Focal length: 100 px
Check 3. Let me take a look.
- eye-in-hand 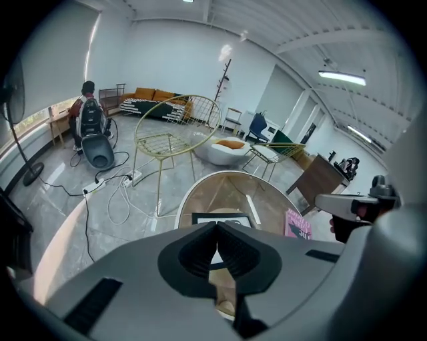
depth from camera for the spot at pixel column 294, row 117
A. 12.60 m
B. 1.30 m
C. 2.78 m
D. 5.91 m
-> C
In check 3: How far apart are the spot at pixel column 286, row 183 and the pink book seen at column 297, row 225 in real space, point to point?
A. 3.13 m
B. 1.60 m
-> B
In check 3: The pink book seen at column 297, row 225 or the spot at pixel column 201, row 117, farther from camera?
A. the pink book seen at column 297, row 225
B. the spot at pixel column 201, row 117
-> B
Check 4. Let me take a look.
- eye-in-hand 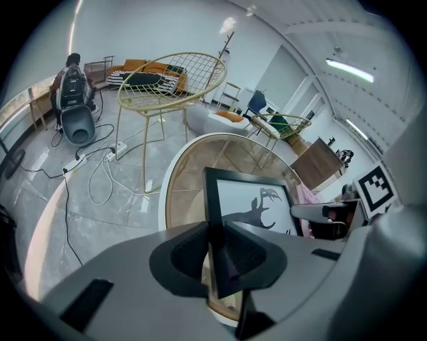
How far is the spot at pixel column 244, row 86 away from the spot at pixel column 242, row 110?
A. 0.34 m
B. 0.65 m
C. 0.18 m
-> B
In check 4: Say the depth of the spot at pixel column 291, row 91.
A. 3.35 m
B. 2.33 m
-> B
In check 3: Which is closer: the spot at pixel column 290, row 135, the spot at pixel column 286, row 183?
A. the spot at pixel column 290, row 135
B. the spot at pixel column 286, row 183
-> B
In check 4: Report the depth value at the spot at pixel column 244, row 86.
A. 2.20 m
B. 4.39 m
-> A
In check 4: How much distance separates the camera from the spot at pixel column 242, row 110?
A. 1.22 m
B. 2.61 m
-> B
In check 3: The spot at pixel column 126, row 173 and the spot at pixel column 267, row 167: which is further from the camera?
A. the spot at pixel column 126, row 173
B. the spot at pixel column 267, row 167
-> B
